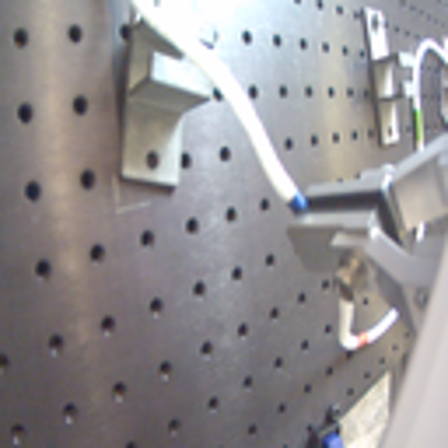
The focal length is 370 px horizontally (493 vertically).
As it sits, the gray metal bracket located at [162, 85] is 28 mm tall.
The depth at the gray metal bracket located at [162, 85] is 140 mm.
